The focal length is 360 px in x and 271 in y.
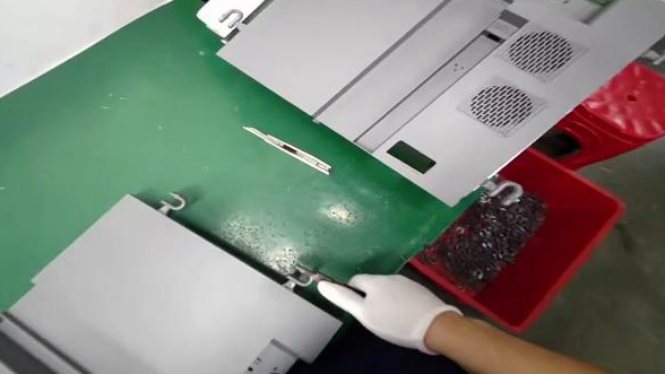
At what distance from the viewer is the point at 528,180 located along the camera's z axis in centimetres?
153.1

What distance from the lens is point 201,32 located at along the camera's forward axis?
590 millimetres

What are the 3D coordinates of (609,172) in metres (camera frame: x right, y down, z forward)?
(1.093, -0.090, 1.523)

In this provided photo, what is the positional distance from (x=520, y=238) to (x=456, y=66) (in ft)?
3.77

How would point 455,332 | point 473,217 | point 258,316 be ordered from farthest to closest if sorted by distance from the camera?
1. point 473,217
2. point 258,316
3. point 455,332

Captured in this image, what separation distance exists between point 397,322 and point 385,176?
260 mm

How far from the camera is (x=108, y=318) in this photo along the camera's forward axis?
48.1 centimetres

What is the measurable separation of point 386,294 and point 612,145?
977mm

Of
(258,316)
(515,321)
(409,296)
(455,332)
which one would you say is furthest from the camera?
(515,321)

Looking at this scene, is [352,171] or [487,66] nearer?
[487,66]

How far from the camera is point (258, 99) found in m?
0.58

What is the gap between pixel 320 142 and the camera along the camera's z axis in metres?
0.58

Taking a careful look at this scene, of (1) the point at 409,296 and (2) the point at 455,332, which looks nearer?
(2) the point at 455,332

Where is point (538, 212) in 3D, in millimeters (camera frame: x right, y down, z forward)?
(749, 107, 1429)

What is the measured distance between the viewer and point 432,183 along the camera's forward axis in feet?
1.41

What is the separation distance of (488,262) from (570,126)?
671mm

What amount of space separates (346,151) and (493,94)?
0.805 ft

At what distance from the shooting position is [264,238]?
555mm

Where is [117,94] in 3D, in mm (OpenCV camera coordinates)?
(-371, -208, 565)

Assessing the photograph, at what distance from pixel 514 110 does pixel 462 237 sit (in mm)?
1068

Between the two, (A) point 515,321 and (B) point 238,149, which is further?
(A) point 515,321

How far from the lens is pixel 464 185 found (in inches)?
16.84

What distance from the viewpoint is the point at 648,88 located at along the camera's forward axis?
39.24 inches
